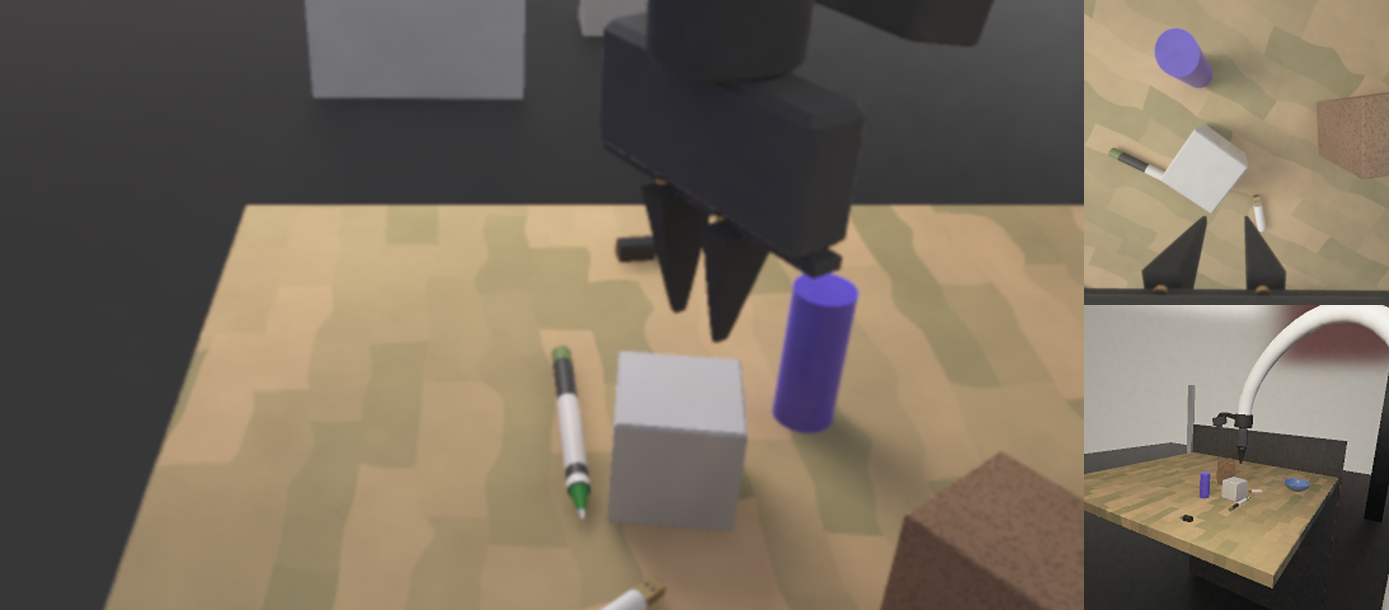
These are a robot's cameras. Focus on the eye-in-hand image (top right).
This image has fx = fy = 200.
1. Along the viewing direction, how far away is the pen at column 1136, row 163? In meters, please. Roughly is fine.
The depth is 0.22 m.
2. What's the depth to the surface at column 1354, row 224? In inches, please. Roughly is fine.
It's roughly 10 in from the lens.
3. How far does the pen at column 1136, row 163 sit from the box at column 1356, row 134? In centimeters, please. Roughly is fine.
Best guess: 22 cm.
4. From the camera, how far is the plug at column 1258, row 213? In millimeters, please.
232 mm.
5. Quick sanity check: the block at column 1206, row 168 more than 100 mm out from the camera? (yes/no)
Yes.
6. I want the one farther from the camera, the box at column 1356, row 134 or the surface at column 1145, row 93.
The surface at column 1145, row 93 sits farther back.
